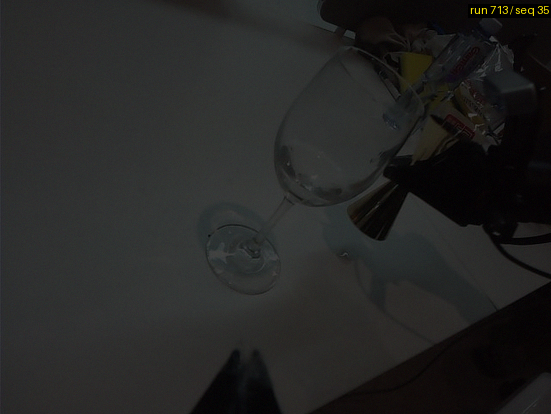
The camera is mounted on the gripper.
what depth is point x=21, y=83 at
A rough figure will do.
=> About 361 mm
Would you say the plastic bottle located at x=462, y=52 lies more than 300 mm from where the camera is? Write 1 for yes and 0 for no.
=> 1
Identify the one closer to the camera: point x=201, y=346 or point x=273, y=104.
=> Point x=201, y=346
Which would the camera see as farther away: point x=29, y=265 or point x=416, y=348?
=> Point x=416, y=348
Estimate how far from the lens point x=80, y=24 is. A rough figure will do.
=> About 461 mm
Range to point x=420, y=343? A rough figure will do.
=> About 410 mm
